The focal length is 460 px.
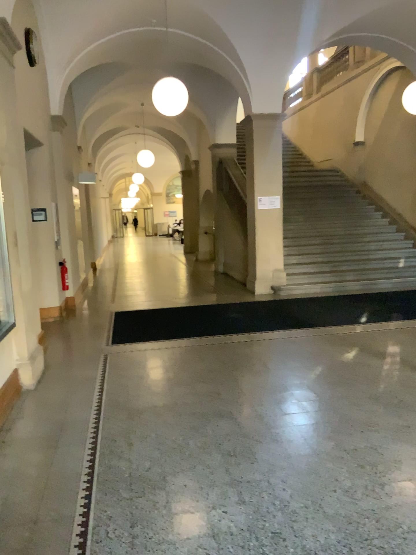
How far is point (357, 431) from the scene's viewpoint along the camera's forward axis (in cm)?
326

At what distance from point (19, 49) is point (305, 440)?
425cm

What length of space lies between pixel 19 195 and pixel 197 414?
2.53 m

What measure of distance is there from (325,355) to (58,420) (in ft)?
9.15

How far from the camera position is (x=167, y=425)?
346 centimetres

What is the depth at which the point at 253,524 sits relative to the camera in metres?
2.34

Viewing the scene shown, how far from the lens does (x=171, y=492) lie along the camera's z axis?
8.60ft

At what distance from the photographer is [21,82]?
441 centimetres

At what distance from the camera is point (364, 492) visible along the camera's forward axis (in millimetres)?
2574

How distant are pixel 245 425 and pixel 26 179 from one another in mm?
3062

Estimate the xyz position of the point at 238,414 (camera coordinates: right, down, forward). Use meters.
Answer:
(0.24, 1.11, 3.61)

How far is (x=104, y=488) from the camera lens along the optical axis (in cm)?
269

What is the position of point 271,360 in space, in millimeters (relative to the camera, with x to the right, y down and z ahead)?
(680, 943, 4938)

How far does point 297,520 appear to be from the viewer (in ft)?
7.73

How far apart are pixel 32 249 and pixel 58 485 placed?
267 cm

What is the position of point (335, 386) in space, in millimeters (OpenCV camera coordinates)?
(1139, 1012, 4094)

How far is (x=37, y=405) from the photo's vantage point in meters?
3.89
